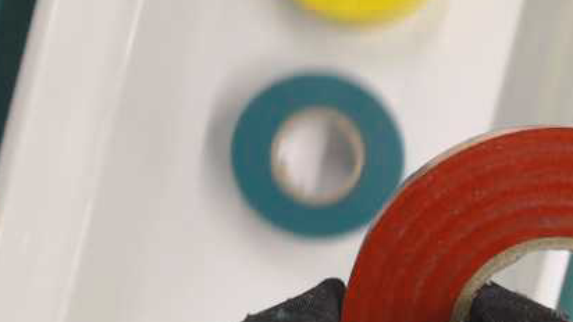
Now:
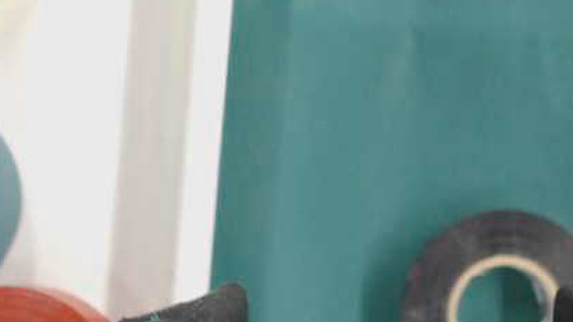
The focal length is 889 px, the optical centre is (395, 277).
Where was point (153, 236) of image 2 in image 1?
hidden
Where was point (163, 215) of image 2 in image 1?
hidden
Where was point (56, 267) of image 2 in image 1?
hidden
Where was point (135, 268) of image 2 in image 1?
hidden
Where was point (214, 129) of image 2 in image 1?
out of view
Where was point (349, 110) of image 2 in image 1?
out of view
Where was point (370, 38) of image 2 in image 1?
out of view
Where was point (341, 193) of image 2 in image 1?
out of view
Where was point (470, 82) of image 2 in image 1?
out of view
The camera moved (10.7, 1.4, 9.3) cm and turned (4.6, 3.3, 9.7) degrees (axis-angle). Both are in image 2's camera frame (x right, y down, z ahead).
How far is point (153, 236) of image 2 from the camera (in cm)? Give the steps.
Match in image 1: hidden, so can't triangulate
Depth: about 30.6 cm
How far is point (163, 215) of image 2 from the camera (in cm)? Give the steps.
Match in image 1: hidden, so can't triangulate
Depth: about 30.6 cm
